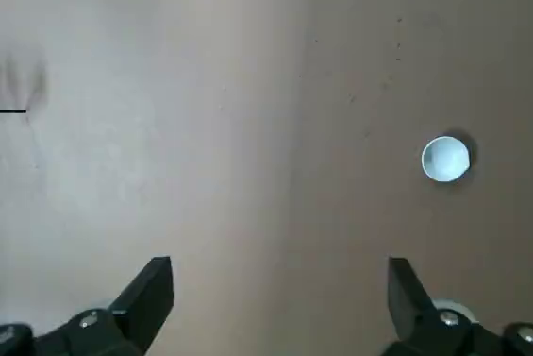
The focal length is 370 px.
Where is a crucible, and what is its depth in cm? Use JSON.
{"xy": [444, 160], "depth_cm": 53.4}
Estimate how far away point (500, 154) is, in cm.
53.4
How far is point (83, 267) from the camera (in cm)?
62.1
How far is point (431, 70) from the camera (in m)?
0.524
